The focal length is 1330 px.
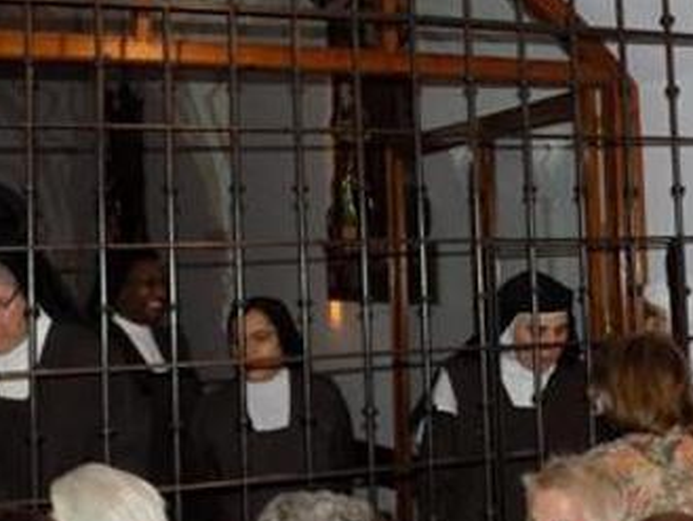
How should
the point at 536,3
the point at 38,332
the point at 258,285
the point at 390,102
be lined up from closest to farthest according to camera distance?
1. the point at 38,332
2. the point at 536,3
3. the point at 390,102
4. the point at 258,285

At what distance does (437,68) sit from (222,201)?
76.0 inches

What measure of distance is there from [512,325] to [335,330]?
150cm

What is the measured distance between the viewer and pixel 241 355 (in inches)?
109

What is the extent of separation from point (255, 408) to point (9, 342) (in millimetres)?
696

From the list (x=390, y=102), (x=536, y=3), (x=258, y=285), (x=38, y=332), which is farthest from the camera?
(x=258, y=285)

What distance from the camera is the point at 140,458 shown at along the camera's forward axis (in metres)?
2.98

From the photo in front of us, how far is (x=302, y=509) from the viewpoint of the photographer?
80.9 inches

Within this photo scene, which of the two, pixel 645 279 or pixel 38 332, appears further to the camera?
pixel 645 279

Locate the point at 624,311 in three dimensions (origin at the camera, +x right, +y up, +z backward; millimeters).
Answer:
(742, -132, -3645)

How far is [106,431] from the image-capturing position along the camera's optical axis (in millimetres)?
2522

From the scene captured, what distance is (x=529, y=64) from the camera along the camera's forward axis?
3601mm

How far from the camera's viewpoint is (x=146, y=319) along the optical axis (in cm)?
363

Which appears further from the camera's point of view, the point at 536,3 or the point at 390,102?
the point at 390,102

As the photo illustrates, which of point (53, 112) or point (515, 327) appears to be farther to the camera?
point (53, 112)

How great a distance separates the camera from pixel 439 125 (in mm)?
4531

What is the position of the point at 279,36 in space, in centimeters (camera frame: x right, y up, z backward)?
(-18, 61, -358)

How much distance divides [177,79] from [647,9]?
4.60ft

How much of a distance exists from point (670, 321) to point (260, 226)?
235 centimetres

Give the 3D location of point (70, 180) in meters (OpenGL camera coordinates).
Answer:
(-1.02, 0.30, -4.87)

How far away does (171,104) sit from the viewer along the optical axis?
8.58ft

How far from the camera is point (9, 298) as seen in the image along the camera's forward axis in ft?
9.26

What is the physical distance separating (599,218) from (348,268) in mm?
1025
